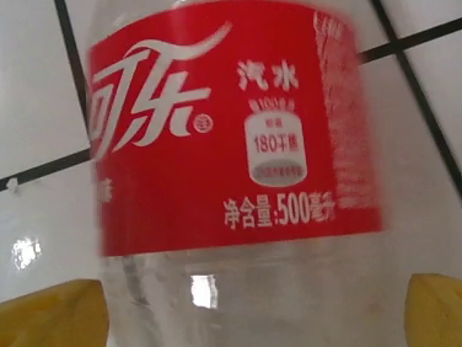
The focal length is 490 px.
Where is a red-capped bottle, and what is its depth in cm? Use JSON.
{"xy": [237, 191], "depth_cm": 8.3}
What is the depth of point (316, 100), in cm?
9.0
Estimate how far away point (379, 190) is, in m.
0.14
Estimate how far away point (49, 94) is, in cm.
15.9
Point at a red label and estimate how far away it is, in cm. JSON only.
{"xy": [229, 123], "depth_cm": 8.5}
